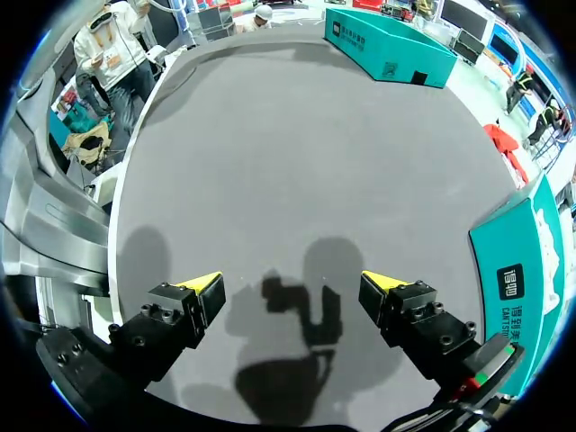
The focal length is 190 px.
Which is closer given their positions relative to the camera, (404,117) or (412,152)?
(412,152)

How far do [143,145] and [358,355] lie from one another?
0.556 m

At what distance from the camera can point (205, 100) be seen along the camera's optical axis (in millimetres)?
359

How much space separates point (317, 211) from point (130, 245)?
0.315 m

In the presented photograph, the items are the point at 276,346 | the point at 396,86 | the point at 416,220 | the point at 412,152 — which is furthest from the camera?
the point at 396,86

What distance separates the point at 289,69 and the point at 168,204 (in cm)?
41.2

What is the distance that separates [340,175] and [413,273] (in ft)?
0.564

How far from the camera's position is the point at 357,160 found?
0.895ft

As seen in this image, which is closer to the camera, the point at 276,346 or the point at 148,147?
the point at 276,346

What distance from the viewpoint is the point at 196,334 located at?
6.4 cm

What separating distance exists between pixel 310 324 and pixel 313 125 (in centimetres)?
29.8

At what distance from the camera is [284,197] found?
254 mm

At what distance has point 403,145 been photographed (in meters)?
0.283

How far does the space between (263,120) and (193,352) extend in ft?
1.271

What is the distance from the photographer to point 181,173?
0.282 metres

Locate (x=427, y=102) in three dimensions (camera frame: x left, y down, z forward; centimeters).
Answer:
(-34.6, -26.9, 34.0)

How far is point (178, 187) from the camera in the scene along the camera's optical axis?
271 mm

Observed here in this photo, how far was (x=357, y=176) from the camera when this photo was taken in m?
0.262

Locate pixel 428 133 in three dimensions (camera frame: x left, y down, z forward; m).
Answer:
(-0.279, -0.150, 0.296)

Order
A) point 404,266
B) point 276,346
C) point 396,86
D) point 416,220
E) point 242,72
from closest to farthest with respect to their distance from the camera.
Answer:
point 276,346 < point 404,266 < point 416,220 < point 396,86 < point 242,72

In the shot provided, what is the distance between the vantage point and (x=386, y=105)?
0.326 metres

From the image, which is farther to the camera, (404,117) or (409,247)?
(404,117)

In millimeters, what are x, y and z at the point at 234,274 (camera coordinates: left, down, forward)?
(72, 82, 218)
